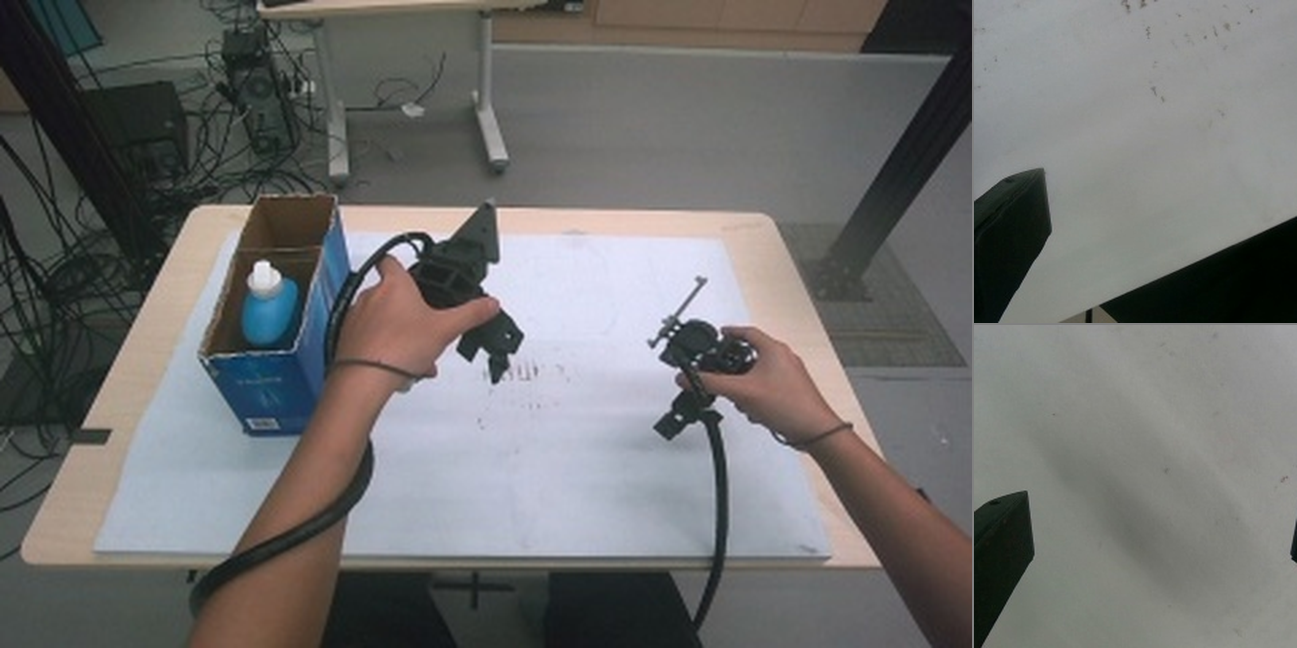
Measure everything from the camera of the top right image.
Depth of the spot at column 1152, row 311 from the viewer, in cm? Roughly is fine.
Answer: Approx. 38 centimeters.
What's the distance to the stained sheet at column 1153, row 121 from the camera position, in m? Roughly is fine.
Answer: Approx. 0.25 meters.
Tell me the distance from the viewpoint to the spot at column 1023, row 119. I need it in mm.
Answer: Approx. 240 millimeters.
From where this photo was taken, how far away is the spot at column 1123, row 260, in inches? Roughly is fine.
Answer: Approx. 11 inches.
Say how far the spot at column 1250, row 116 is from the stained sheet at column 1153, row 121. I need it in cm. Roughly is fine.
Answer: Approx. 8 centimeters.
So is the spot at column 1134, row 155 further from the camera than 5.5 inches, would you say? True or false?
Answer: True.
